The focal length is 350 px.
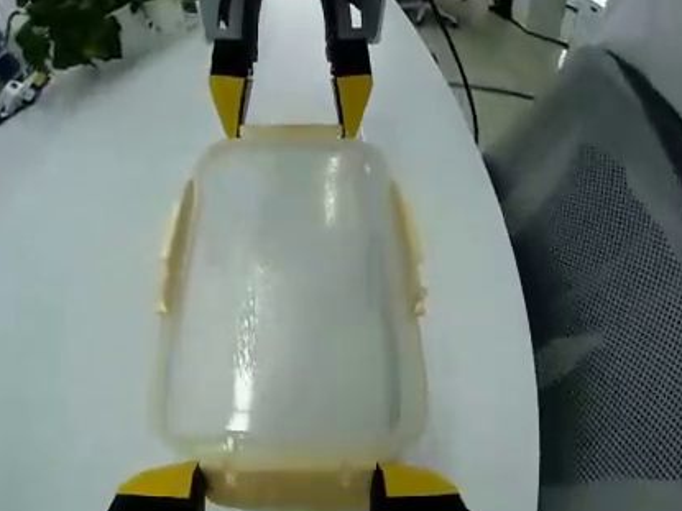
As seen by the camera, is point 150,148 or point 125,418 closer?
point 125,418

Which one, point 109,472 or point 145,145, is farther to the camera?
point 145,145

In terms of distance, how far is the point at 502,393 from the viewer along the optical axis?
0.207m

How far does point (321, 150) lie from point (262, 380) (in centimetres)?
14.2

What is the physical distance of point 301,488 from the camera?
0.327 ft

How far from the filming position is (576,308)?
0.736 ft

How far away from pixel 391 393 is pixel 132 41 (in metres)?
0.734

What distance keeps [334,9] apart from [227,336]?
0.640ft

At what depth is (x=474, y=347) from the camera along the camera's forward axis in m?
0.225

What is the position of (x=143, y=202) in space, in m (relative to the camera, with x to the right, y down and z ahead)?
(-0.194, -0.058, 0.307)

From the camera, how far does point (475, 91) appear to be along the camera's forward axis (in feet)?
5.693

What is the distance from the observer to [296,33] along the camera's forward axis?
50.8 centimetres

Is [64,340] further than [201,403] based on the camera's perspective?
Yes

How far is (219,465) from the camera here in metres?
0.097

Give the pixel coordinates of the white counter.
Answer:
[32,350]

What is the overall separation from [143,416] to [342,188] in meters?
0.209

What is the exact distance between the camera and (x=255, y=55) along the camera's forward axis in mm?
178

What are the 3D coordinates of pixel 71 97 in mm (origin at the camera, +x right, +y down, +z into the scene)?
(-527, -350, 498)

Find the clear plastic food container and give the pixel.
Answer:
[286, 299]
